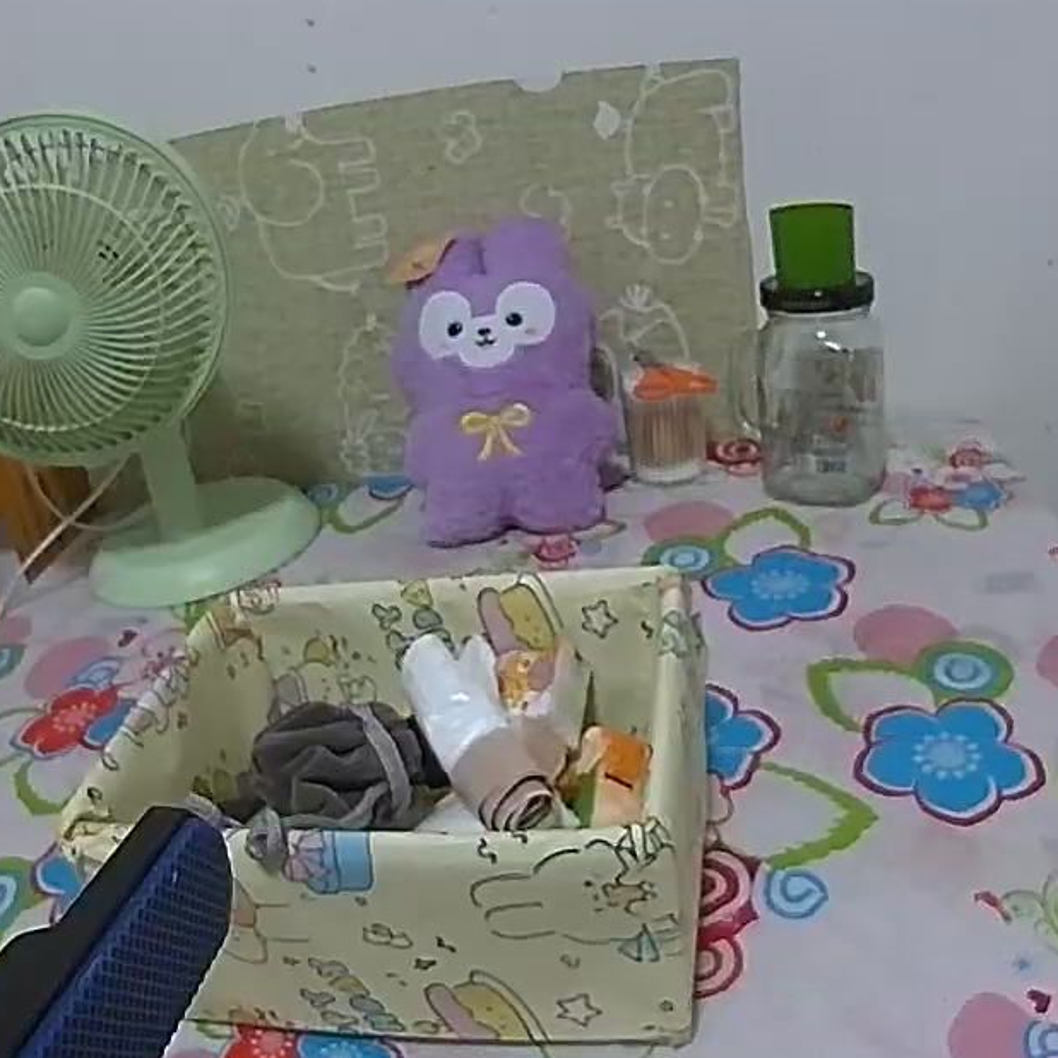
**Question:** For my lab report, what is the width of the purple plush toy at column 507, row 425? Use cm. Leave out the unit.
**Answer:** 12.2

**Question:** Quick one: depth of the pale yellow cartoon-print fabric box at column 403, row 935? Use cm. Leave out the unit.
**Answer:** 28.5

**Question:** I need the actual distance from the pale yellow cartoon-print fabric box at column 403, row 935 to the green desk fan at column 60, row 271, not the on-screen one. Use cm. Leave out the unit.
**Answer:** 42.6

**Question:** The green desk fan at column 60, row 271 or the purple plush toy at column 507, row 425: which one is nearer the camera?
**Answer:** green desk fan

